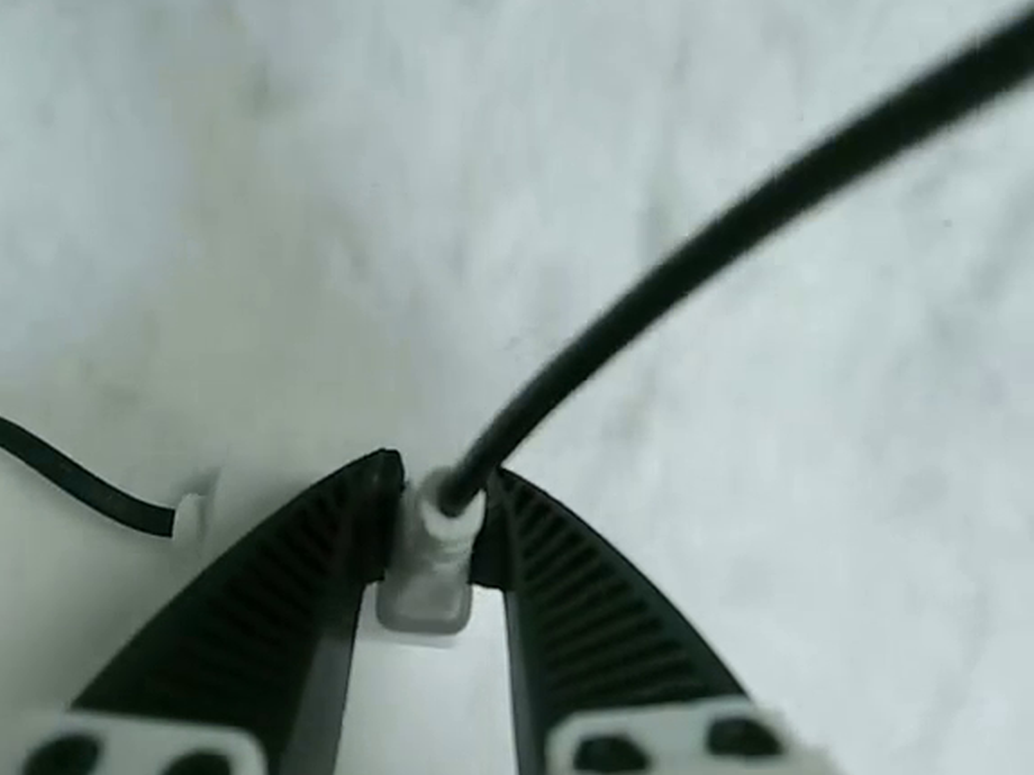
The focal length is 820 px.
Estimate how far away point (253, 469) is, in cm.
15.5
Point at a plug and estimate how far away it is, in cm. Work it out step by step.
Location: (422, 579)
Opposite edges: (395, 547), (470, 558)
Size in pixels = sqrt((470 - 395)^2 + (558 - 547)^2) = 76 px
Actual size: about 1.2 cm
Depth = focal length * actual size / size in pixels = 820 * 1.2 / 76 = 12.9 cm
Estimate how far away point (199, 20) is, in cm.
15.9
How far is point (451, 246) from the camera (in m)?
0.150
